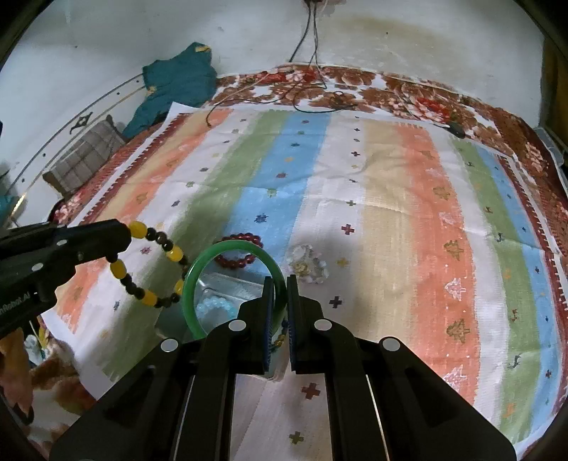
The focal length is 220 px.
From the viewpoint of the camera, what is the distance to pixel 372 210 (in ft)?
1.125

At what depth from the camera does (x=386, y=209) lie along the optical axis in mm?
341

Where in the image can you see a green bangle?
[231,280]

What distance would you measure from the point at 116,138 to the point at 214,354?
3.279 feet

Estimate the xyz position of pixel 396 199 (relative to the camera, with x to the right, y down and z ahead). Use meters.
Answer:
(0.202, -0.059, 0.354)

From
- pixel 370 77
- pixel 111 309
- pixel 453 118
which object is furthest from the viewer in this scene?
pixel 370 77

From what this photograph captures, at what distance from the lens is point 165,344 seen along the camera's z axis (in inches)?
2.44

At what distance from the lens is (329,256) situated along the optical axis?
30.2 cm

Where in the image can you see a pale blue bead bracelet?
(217, 305)

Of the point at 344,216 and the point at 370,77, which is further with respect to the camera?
the point at 370,77

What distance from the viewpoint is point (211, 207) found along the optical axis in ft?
1.277

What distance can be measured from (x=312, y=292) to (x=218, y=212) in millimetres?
219

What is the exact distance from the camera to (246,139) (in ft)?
1.744

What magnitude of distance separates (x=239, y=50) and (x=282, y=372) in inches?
47.26

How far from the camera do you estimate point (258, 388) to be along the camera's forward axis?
20.0 centimetres

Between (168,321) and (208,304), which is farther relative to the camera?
(208,304)

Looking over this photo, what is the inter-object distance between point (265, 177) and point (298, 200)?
99 millimetres

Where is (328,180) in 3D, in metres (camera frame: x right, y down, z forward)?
(0.084, -0.098, 0.398)

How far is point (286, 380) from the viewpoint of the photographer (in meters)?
0.204
